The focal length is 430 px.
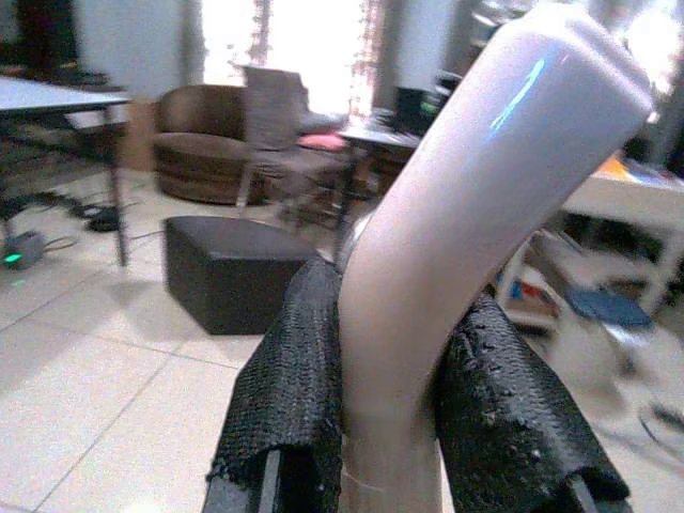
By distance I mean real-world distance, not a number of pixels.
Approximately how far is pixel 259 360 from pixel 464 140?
45mm

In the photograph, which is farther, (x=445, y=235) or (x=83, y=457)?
(x=83, y=457)

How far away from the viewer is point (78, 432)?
3.177 ft

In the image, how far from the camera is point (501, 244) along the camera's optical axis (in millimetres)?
65

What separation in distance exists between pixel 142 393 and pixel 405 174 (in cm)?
119.7

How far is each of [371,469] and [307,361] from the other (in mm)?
32

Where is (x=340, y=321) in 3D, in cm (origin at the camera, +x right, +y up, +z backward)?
(0.0, -1.2, -7.4)

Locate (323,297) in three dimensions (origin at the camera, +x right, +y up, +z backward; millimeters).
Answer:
(-3, -8, -78)

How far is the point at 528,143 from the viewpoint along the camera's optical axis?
0.06 meters

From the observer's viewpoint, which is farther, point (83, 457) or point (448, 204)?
point (83, 457)

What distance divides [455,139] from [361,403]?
4.6cm

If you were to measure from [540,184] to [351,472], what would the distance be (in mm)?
62

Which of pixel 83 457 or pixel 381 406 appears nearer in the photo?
pixel 381 406

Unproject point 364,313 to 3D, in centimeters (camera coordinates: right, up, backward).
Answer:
(0.4, -1.0, -7.1)

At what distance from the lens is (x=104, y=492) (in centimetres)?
86.7

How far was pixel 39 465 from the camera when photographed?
2.940 feet

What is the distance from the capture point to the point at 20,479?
2.851ft

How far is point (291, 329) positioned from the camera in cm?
6.9

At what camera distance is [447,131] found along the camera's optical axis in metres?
0.07

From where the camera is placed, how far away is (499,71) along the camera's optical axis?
64mm
